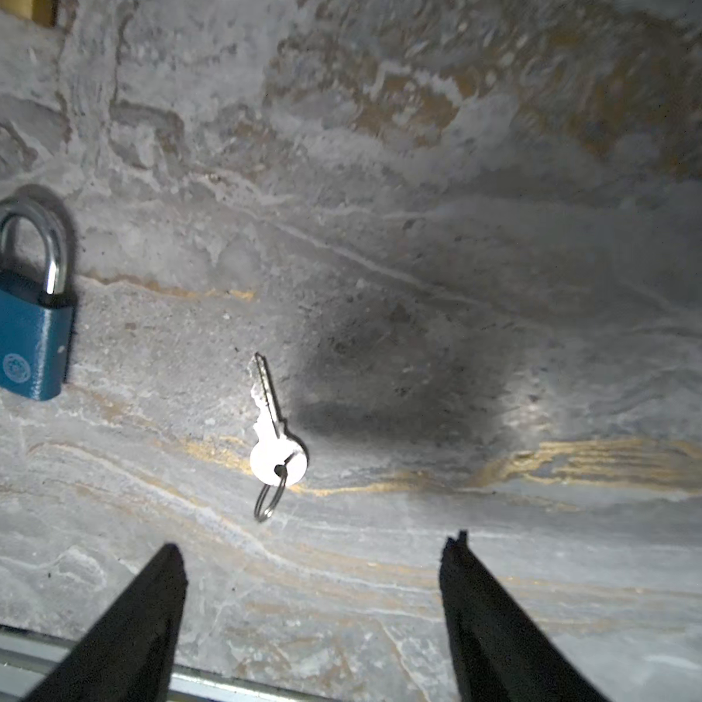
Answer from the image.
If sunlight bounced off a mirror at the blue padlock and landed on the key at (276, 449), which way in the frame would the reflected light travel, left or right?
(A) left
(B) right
B
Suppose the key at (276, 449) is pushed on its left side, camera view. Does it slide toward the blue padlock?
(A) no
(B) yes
A
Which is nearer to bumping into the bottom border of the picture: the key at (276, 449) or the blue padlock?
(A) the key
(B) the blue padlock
A
